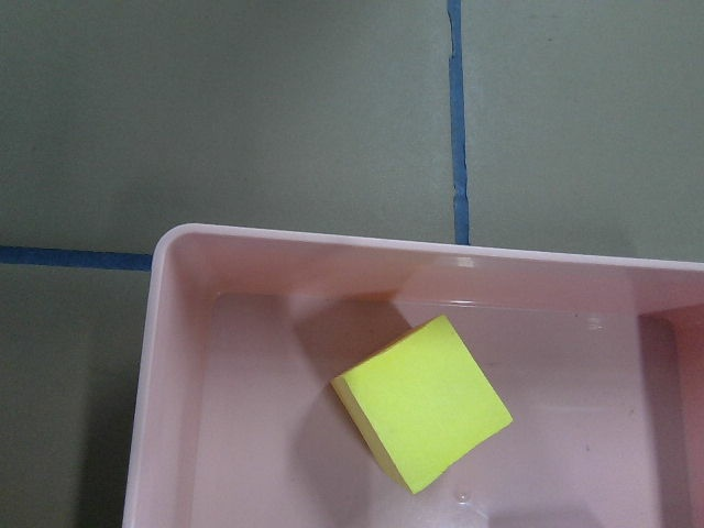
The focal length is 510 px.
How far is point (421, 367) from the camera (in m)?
0.252
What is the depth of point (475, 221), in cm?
34.1
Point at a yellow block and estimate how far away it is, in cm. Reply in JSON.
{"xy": [421, 402], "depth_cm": 24.8}
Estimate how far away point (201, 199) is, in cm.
31.5
